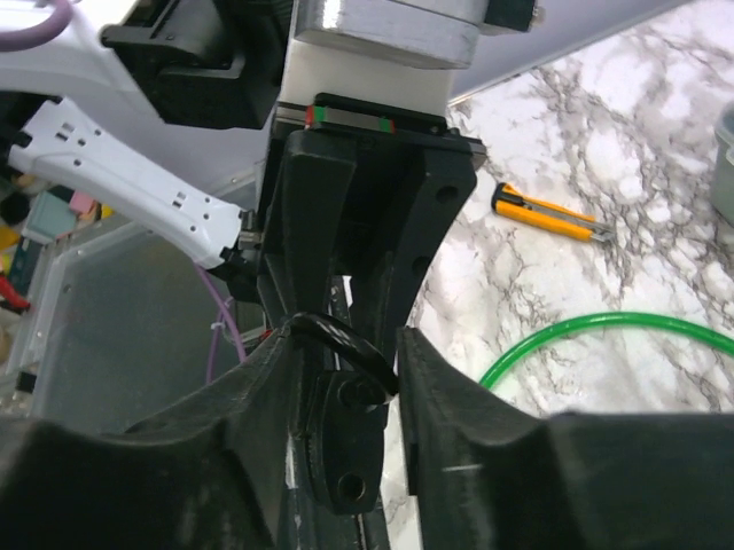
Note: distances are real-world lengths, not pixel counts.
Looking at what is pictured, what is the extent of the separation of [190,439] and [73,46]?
0.899ft

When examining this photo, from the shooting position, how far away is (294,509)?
46.3cm

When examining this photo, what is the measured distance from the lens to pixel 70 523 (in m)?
0.04

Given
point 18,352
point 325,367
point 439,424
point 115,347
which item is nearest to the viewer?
point 439,424

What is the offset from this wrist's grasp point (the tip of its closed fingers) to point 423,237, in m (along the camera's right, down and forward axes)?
(0.026, -0.035, 0.021)

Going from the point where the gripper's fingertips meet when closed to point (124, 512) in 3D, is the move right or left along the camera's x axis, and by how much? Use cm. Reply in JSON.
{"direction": "left", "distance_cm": 2.1}

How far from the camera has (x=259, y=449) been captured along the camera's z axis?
0.289 ft

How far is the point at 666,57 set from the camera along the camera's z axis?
0.56m

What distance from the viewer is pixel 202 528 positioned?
0.07 m

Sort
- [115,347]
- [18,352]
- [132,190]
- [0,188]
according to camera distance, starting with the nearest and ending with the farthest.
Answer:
[132,190] < [115,347] < [18,352] < [0,188]

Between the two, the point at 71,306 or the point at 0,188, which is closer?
the point at 71,306

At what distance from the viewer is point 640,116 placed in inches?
21.14

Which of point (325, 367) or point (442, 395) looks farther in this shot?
point (325, 367)

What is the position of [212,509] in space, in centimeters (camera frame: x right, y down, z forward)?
(-2.3, 3.3, 6.4)

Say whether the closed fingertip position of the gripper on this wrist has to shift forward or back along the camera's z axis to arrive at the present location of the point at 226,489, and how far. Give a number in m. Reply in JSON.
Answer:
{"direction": "back", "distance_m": 0.079}

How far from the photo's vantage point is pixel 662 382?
396 millimetres

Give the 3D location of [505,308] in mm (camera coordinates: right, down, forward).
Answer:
(145, 33, 484)

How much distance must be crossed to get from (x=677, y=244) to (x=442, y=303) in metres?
0.24

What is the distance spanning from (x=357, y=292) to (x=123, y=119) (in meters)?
0.62

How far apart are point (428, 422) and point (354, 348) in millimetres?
77

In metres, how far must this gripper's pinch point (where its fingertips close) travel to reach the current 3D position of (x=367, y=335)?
0.04

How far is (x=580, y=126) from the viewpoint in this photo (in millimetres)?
562

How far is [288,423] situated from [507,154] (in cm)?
54.5

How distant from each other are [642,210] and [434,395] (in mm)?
491

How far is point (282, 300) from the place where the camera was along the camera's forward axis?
193 millimetres

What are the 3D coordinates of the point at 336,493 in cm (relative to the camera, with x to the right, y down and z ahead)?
(-1.2, 7.9, 16.4)

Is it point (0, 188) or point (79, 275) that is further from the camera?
point (0, 188)
